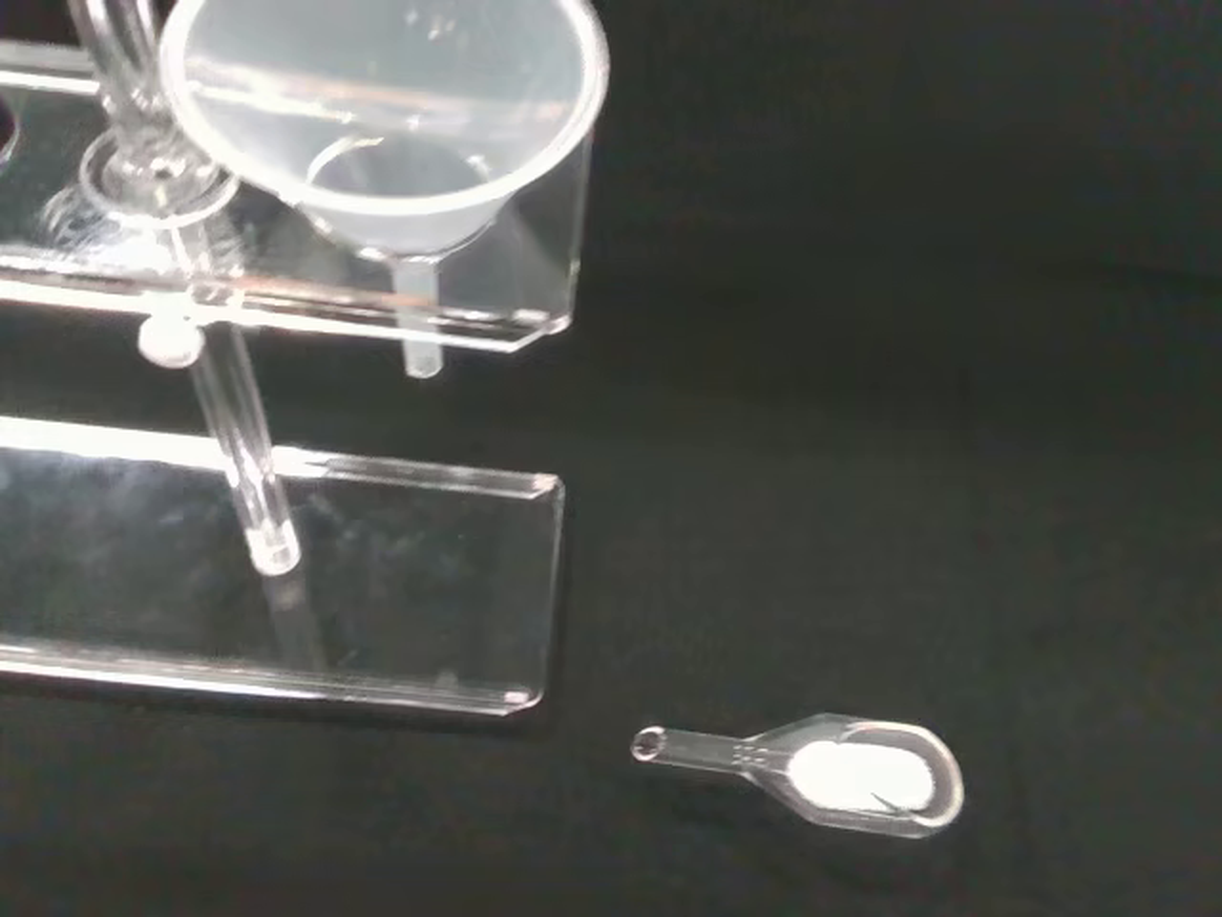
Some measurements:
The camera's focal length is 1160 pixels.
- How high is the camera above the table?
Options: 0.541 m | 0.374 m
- 0.374 m
